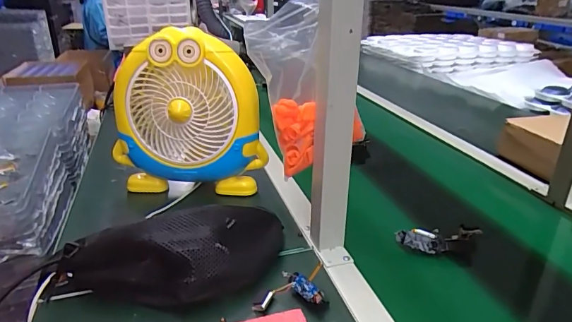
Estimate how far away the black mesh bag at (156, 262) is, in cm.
49.2
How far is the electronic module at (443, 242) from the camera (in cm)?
57.7
